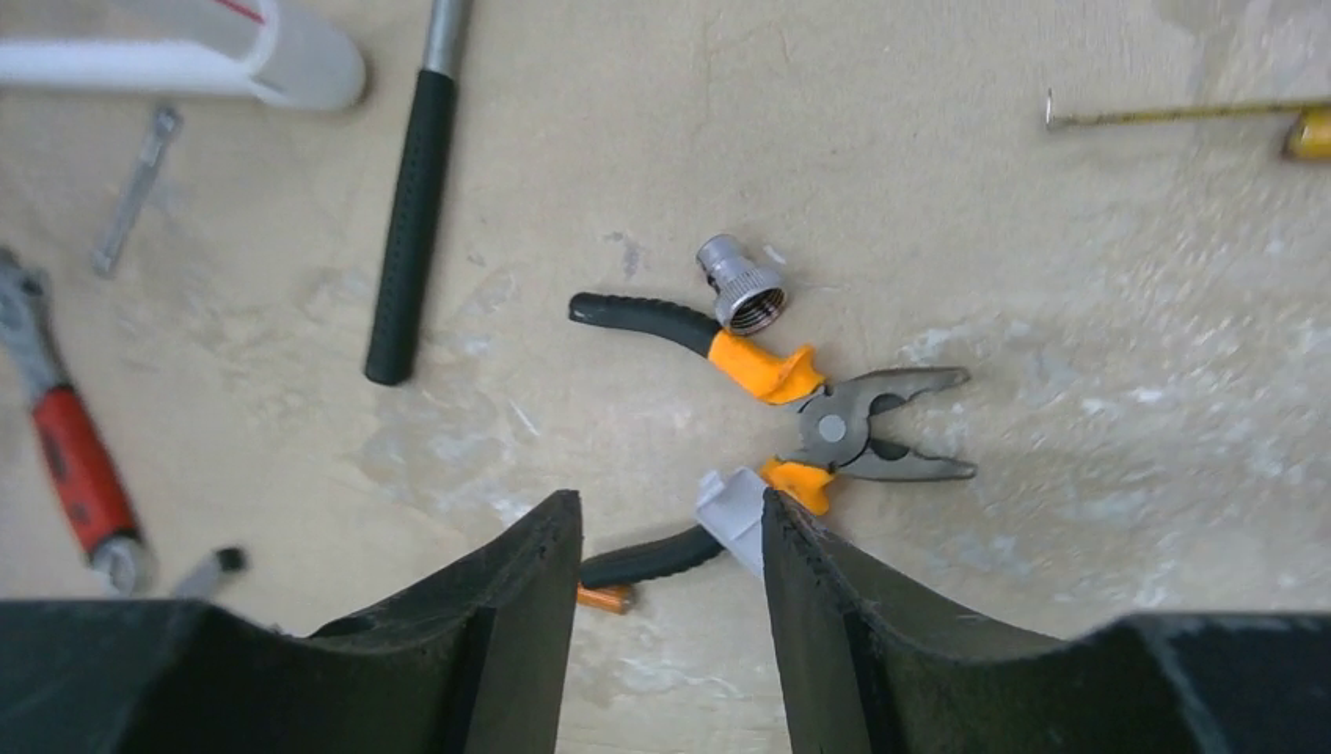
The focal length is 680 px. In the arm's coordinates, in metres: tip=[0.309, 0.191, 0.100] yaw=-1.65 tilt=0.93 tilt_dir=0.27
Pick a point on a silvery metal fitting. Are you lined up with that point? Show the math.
Silvery metal fitting: pixel (746, 283)
Spot straight below the gripper: (778, 476)
Offset right in the picture ≈ -0.002 m
Offset up in the picture ≈ 0.059 m
Picture right, in the arm's axes = (cos(yaw), sin(yaw)) = (cos(-1.65), sin(-1.65)) = (-0.079, -0.997)
Picture up, in the arm's axes = (-sin(yaw), cos(yaw)) = (0.997, -0.079)
Move = offset right * picture right + offset up * picture up = -0.002 * (-0.079, -0.997) + 0.059 * (0.997, -0.079) = (0.059, -0.003) m
Goal = tip + move = (0.309, 0.191) + (0.059, -0.003) = (0.368, 0.188) m
Length of the move = sqrt(0.059^2 + (-0.003)^2) = 0.059 m
Lined up (within 0.02 m)? 0.059 >= 0.02, so no
